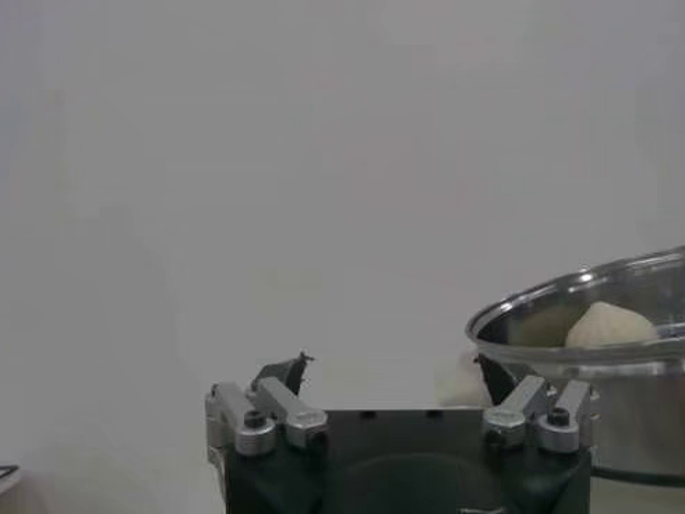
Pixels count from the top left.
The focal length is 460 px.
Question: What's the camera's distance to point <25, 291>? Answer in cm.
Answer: 64 cm.

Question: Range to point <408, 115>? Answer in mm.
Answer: 622 mm.

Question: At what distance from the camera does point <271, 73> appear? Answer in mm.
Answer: 620 mm.

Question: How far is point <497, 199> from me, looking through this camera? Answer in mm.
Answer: 625 mm.

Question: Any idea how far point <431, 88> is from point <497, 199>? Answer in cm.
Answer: 18 cm.

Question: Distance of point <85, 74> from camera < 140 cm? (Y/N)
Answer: Y.

